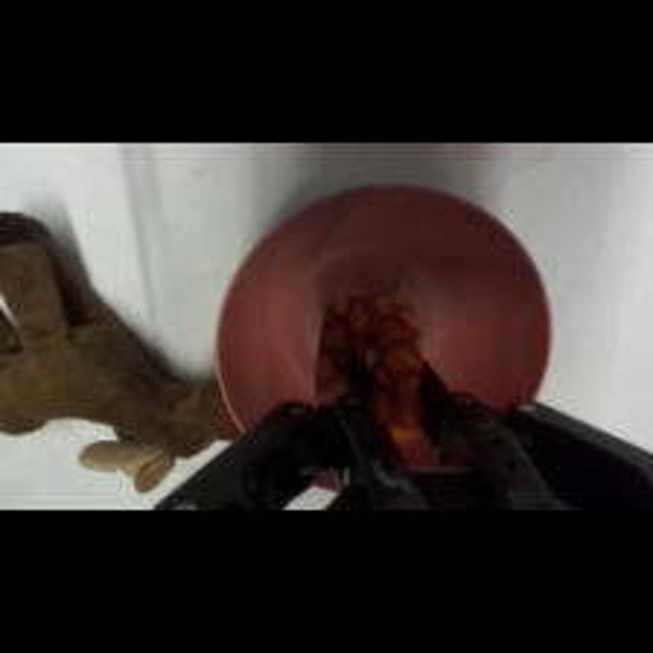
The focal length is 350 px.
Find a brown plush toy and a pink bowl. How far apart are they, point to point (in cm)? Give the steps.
Brown plush toy: pixel (74, 371), depth ≈ 20.2 cm
Pink bowl: pixel (482, 292), depth ≈ 20.9 cm
Gap in the image plane ≈ 24.2 cm
Depth gap = 20.9 - 20.2 = 0.7 cm
Distance = √(gap in the image plane² + depth gap²) = √(24.2² + 0.7²) = 24.2 cm
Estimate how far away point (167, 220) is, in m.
0.225
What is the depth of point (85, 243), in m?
0.230
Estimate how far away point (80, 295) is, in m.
0.226
